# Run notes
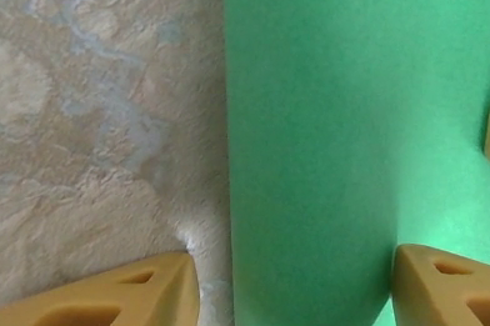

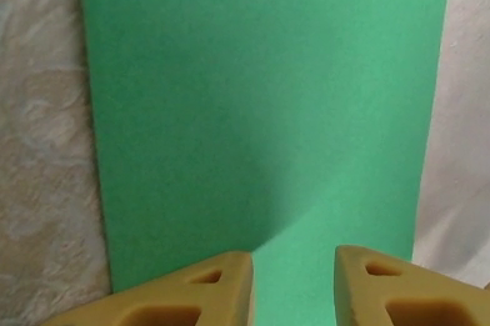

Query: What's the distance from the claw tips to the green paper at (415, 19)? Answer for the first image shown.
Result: Approx. 52mm.
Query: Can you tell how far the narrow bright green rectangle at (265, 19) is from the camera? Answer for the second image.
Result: Approx. 81mm.
